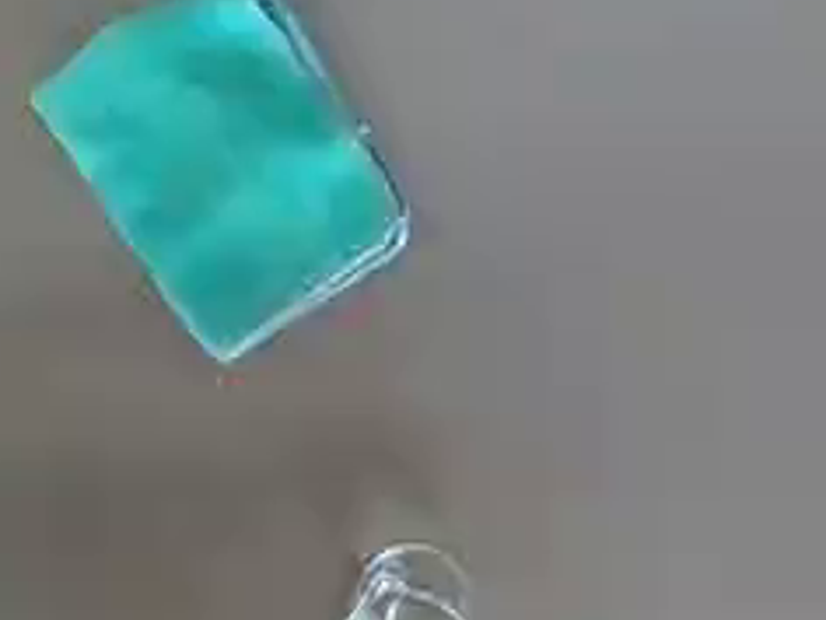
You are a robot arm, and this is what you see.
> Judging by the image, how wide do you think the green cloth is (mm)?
113
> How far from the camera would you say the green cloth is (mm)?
588
